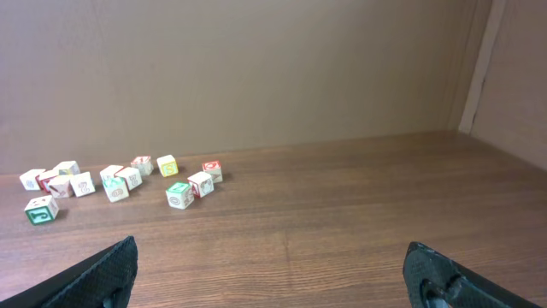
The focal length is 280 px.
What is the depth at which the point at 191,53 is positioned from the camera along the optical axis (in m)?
0.537

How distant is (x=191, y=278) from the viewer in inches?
12.42

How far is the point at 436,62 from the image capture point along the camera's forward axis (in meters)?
0.596

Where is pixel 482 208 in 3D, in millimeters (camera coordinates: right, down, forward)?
(306, 79, 397)

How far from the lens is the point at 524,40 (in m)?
0.512

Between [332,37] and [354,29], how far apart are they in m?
0.047

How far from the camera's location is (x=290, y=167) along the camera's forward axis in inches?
21.47

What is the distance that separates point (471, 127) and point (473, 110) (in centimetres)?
4.1

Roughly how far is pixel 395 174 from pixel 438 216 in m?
0.125

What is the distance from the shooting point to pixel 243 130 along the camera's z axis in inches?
24.23

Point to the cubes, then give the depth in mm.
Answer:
(128, 178), 493 mm

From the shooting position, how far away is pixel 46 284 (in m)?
0.063

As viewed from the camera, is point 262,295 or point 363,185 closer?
point 262,295

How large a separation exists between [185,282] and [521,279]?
36.0 centimetres

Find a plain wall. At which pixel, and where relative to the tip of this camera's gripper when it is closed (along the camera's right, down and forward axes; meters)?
(255, 69), offset (-0.030, -0.204, 0.467)

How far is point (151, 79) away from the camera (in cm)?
54.9

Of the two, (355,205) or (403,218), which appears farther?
(355,205)

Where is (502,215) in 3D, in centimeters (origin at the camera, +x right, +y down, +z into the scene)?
(32.2, 8.6, 38.1)

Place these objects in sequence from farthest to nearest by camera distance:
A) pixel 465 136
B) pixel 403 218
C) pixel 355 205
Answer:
1. pixel 465 136
2. pixel 355 205
3. pixel 403 218
